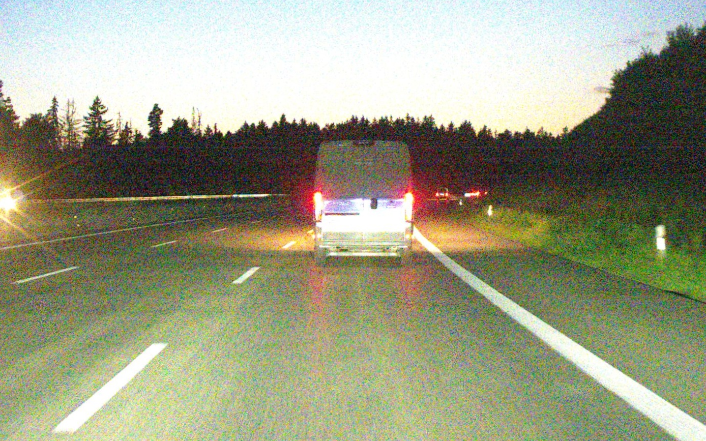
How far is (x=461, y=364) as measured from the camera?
15351mm

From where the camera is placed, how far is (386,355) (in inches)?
634

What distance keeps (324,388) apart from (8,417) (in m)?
2.88

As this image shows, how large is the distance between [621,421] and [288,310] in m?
10.6

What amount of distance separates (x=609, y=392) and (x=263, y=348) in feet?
14.6

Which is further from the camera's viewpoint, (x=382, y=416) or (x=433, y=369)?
(x=433, y=369)

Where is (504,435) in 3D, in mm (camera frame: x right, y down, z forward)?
(955, 1343, 11008)

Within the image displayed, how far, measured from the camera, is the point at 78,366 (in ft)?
49.0

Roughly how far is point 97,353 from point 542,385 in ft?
14.4

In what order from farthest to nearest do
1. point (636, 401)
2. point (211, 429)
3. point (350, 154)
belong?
point (350, 154)
point (636, 401)
point (211, 429)

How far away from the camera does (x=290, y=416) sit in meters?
11.8

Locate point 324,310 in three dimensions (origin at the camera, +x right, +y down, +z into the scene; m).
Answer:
(-0.36, 1.13, 21.97)

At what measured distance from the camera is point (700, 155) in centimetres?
6296

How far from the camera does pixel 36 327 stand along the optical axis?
1883cm

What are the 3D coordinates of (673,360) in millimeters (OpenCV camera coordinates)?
(2934, 1271, 16019)

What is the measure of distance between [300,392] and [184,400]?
1019mm

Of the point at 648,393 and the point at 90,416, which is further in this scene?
the point at 648,393

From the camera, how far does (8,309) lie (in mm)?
21782

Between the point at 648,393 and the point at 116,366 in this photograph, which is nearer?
the point at 648,393

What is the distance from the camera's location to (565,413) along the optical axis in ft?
39.7

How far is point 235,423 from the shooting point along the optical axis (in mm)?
11439

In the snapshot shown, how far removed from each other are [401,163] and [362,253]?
7.29ft

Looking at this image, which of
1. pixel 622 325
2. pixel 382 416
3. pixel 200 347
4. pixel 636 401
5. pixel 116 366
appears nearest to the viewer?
pixel 382 416
